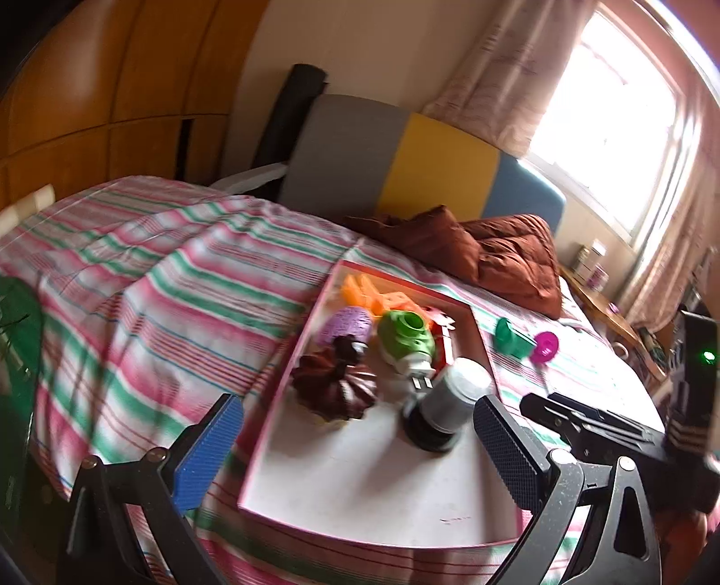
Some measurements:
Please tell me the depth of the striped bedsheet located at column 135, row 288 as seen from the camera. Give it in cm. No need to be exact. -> 22cm
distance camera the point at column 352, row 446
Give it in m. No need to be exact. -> 0.19m
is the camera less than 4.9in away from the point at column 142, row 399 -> No
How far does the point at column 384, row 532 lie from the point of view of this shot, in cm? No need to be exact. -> 14cm
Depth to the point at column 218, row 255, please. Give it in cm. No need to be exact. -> 33cm
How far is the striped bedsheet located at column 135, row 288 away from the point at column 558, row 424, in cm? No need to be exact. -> 39cm
